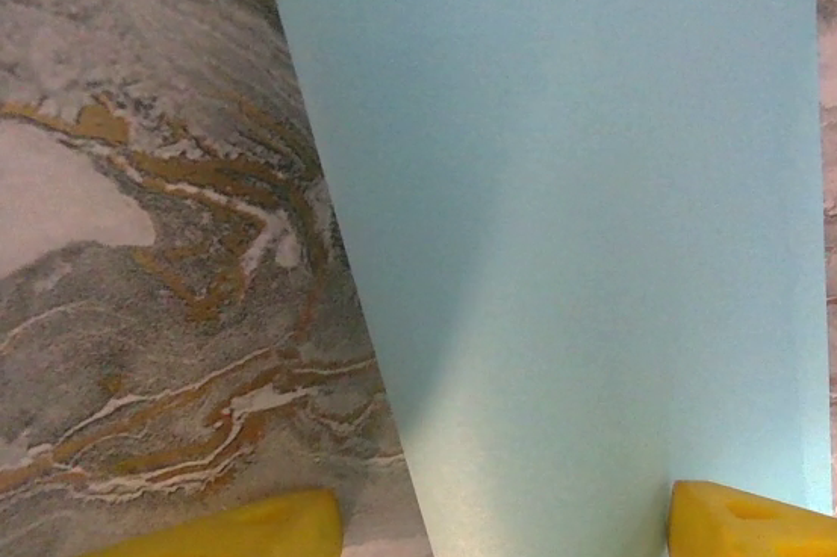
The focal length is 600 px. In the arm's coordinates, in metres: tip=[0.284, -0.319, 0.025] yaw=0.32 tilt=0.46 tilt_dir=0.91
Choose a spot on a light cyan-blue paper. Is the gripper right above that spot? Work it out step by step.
Light cyan-blue paper: pixel (563, 118)
Where the gripper would land: (481, 491)
Gap right in the image: about 0.013 m
Gap up in the image: about 0.060 m
Image right, in the arm's axes = (cos(yaw), sin(yaw)) = (cos(0.32), sin(0.32)) = (0.949, 0.315)
Image up, in the arm's axes = (-sin(yaw), cos(yaw)) = (-0.315, 0.949)
Move = gap right * image right + gap up * image up = 0.013 * (0.949, 0.315) + 0.060 * (-0.315, 0.949) = (-0.007, 0.061) m
New position = tip + move = (0.284, -0.319) + (-0.007, 0.061) = (0.277, -0.258) m
Distance to move = sqrt((-0.007)^2 + 0.061^2) = 0.061 m
Lined up (within 0.02 m)? 0.061 >= 0.02, so no
